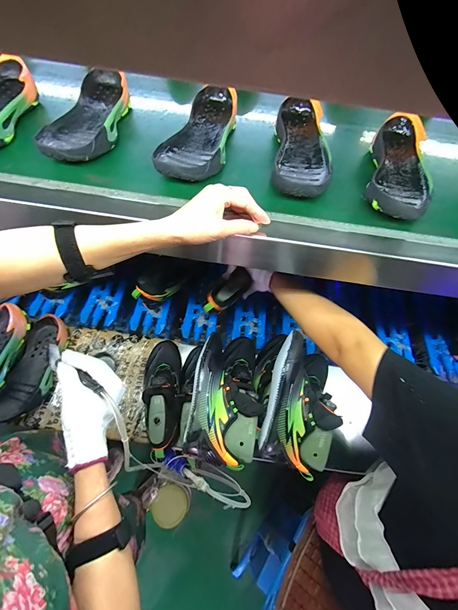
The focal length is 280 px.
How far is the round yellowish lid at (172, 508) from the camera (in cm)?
58.0
